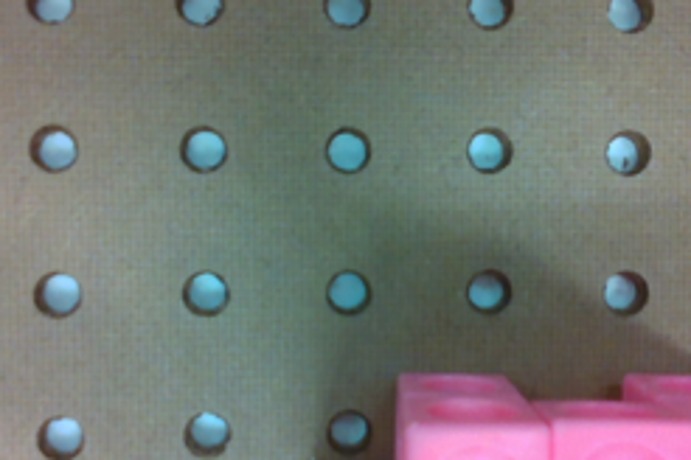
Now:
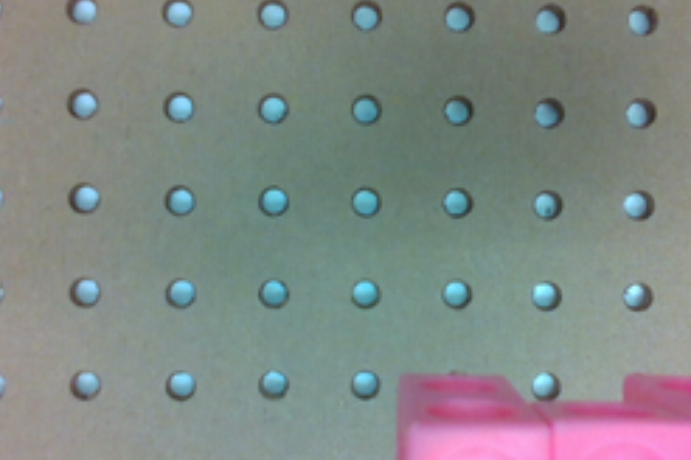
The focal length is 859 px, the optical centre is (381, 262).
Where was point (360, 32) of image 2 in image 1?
out of view
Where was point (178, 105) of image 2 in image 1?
out of view
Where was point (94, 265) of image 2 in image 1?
out of view
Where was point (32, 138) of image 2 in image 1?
out of view
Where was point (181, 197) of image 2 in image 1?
[58, 144]
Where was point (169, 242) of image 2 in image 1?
[40, 214]
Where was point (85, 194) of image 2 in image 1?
out of view
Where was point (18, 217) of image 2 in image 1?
out of view
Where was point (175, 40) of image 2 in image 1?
out of view
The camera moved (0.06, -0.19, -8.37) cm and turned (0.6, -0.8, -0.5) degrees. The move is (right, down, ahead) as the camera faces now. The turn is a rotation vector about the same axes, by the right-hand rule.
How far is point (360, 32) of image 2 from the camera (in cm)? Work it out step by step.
In image 1: out of view, so can't triangulate
Depth ≈ 23.6 cm
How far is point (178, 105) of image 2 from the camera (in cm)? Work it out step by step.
In image 1: out of view, so can't triangulate
Depth ≈ 23.7 cm
